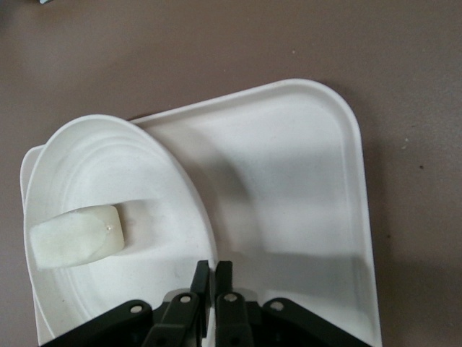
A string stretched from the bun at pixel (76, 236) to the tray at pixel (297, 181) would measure 14.0 cm.
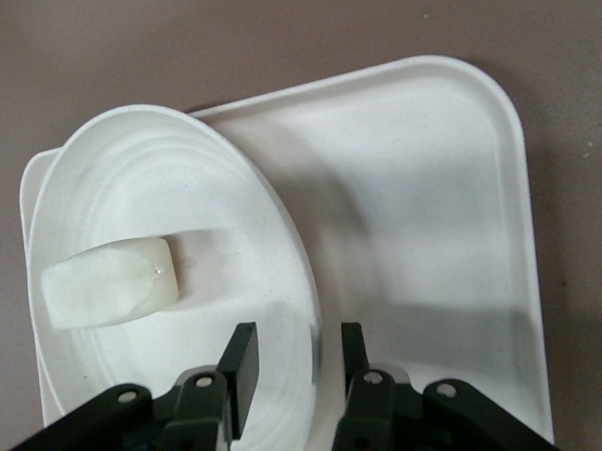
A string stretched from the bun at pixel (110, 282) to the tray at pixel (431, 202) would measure 13.9 cm.
